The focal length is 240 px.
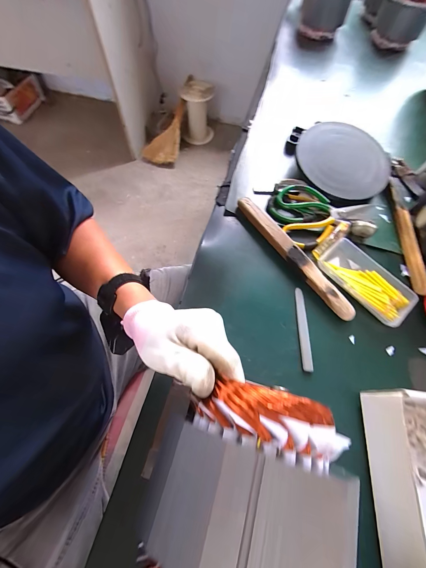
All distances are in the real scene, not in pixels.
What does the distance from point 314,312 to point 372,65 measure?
95.9 centimetres

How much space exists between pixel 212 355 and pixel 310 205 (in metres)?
0.392

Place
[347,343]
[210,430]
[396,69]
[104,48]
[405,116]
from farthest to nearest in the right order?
[104,48]
[396,69]
[405,116]
[347,343]
[210,430]

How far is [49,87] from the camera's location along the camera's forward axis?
188.0 cm

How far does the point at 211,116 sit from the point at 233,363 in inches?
84.23

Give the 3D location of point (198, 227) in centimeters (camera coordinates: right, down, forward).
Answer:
(-8.1, -31.0, 133.6)

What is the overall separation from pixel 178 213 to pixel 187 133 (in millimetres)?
739

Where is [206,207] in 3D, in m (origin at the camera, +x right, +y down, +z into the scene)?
(-0.040, -0.445, 1.409)

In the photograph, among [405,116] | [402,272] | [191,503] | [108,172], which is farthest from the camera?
[108,172]

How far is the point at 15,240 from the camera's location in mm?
222

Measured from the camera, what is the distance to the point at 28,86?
5.892 ft

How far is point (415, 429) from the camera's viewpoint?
30.2cm

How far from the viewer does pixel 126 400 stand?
522mm

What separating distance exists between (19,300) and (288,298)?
352 millimetres

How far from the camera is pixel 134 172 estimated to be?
1600 millimetres

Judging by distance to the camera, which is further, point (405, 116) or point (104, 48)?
point (104, 48)

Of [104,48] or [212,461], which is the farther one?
[104,48]

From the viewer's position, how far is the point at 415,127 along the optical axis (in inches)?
27.91

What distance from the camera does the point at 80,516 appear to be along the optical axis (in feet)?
1.360

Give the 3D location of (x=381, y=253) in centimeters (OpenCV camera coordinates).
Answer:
(31.6, -5.8, 45.4)

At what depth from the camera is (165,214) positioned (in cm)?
139.9

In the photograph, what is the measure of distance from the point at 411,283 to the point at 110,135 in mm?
1868
